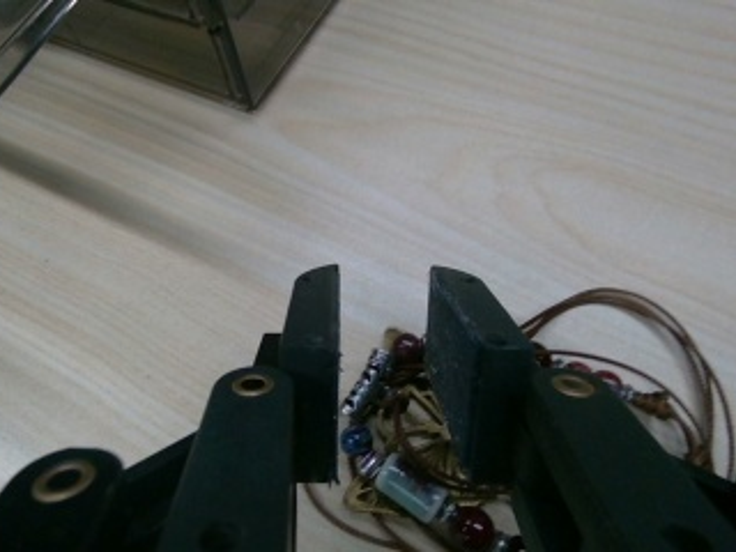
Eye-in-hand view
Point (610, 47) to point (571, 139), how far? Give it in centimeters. 4.6
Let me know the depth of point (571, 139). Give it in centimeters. 16.7
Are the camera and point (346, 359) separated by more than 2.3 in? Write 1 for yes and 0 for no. 1
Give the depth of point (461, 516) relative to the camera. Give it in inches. 4.4
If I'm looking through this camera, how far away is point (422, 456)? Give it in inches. 4.7
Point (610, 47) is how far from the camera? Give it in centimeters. 18.4
